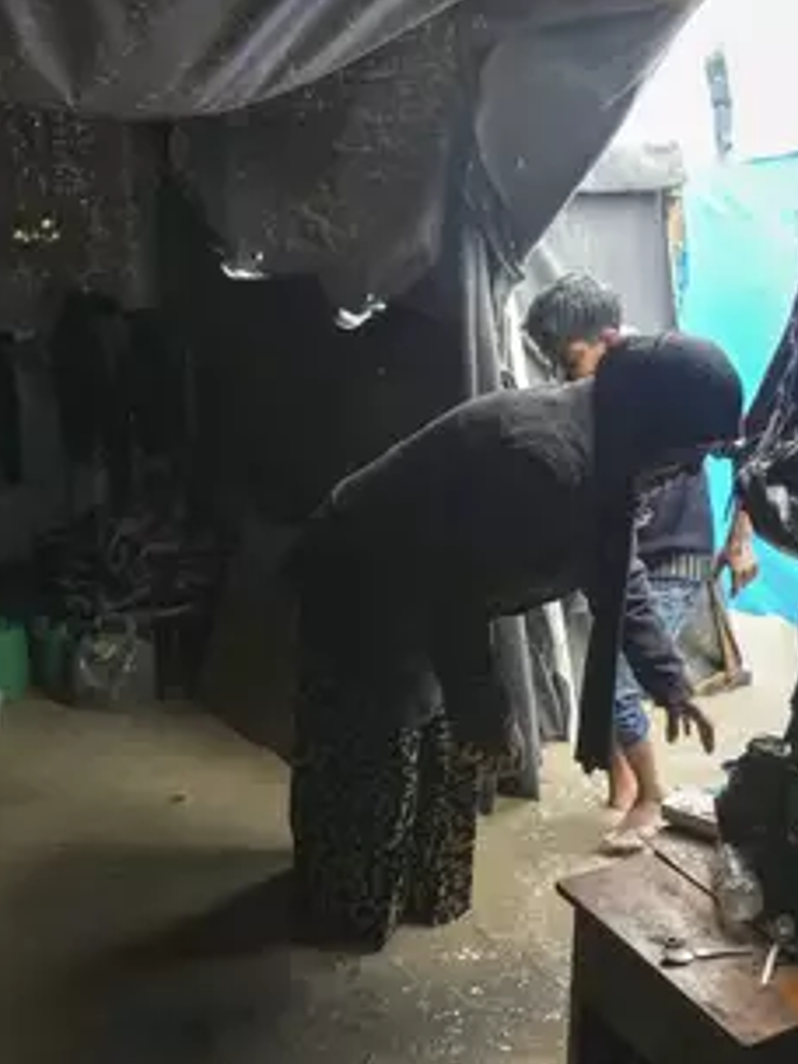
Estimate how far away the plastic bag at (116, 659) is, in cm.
361.5
